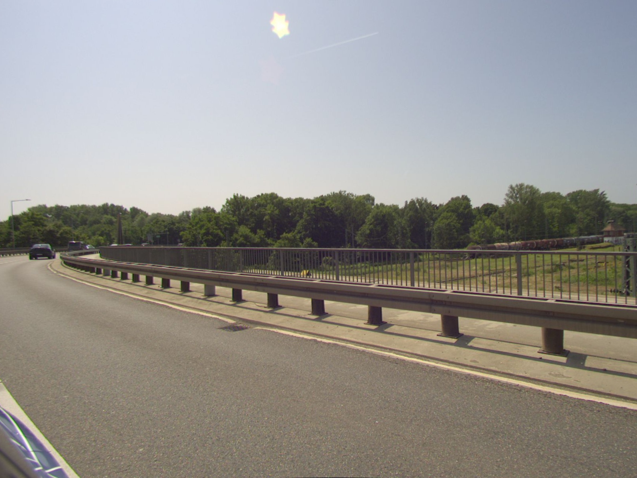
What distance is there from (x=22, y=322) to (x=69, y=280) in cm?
1096

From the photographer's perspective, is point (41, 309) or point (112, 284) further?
point (112, 284)

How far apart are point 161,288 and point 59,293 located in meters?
3.72

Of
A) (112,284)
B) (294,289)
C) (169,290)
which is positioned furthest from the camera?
(112,284)

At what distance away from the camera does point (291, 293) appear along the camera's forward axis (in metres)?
7.37

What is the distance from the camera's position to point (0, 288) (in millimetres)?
15147

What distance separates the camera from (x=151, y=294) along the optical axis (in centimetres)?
1148

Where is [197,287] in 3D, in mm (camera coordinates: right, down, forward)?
(-3630, 1417, 12102)

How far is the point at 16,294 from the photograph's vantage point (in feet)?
43.2

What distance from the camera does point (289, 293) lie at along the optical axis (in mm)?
7416

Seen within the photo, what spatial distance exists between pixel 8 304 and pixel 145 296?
10.8 feet

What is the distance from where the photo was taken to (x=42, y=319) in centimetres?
828

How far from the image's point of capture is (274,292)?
772cm

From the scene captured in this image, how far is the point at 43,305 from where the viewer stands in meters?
10.2

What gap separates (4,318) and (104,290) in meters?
4.96

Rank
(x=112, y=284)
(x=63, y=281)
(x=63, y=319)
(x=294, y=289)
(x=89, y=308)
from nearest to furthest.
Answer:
(x=294, y=289)
(x=63, y=319)
(x=89, y=308)
(x=112, y=284)
(x=63, y=281)

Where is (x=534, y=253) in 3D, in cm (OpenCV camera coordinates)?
(398, 26, 716)

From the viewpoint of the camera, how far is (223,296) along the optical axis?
32.8 feet

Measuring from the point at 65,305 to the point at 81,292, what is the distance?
2.75m

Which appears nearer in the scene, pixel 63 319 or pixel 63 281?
pixel 63 319

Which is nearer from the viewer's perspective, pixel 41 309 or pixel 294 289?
pixel 294 289

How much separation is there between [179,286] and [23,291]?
6.61m

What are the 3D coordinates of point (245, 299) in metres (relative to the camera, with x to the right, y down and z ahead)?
(-1.76, 1.40, 9.63)
